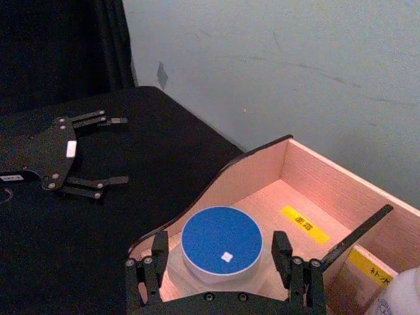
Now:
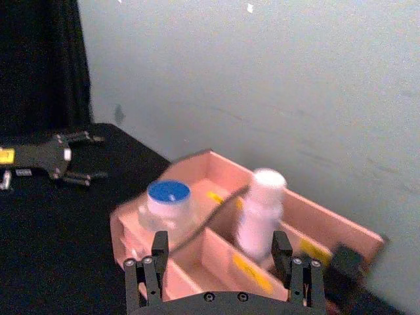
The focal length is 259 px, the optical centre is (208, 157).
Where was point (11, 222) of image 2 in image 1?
[25, 222]
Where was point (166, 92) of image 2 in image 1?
[219, 43]
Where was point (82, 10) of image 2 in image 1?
out of view
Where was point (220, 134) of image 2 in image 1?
[301, 106]
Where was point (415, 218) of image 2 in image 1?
out of view
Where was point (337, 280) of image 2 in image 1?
out of view
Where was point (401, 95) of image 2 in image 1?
out of view
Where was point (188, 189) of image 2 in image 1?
[261, 233]
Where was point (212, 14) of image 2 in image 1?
out of view
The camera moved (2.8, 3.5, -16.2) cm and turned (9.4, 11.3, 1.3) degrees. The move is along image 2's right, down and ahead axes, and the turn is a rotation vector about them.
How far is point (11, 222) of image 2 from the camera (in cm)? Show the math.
Same point in image 1: (25, 222)
Lens distortion: small
Without the rotation = (25, 222) rotated by (-9.4, -11.3, -1.3) degrees = (-80, 294)
Disparity in x = -80 - 11 = -91 px
Pixels from centre = -80 - 208 = -288 px
Depth = (focal length * move right - pixels from centre * move ahead) / disparity = (259 * 2.8 - (-288) * (-16.2)) / (-91) = (725.2 - 4665.6) / (-91) = -3940.4 / (-91) = 43.3 cm
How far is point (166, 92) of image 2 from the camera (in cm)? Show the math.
Same point in image 1: (219, 43)
Lens distortion: small
Without the rotation = (219, 43) rotated by (-9.4, -11.3, -1.3) degrees = (166, 90)
Disparity in y = 90 - 92 = -2 px, too small to triangulate
Depth ≈ 63.2 cm
